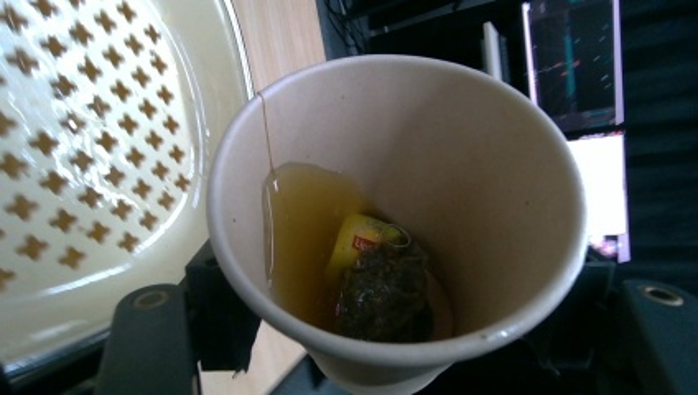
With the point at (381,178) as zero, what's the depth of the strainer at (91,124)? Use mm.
88 mm.
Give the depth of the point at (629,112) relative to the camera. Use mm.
1656 mm.
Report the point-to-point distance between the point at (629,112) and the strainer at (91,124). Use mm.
2087 mm.
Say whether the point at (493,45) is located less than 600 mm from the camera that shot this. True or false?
False.
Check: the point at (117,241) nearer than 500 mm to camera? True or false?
True.
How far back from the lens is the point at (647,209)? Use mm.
1759 mm.
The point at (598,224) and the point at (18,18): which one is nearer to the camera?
The point at (18,18).
